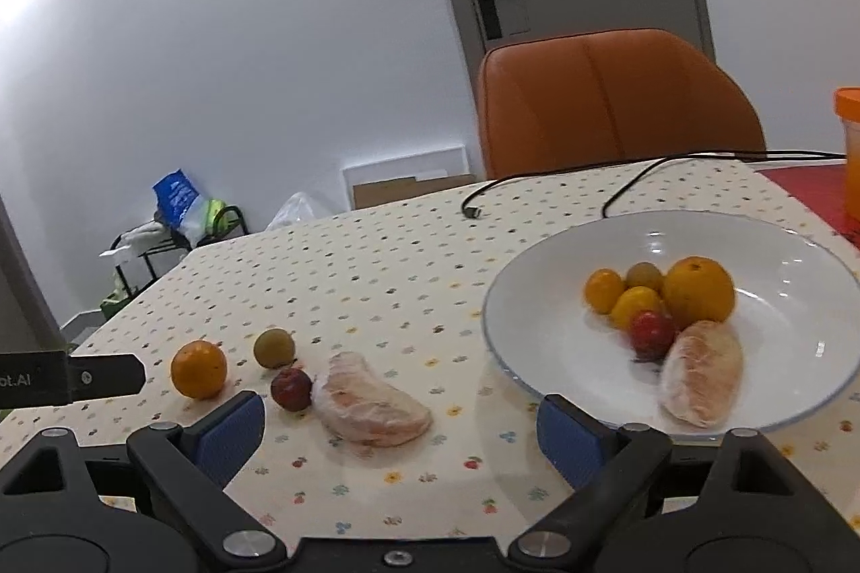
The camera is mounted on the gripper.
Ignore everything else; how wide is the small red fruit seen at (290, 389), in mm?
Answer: 26 millimetres
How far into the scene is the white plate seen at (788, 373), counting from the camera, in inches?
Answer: 7.2 inches
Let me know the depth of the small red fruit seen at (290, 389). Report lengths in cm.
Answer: 27.5 centimetres
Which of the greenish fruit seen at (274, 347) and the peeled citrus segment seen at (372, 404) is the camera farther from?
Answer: the greenish fruit
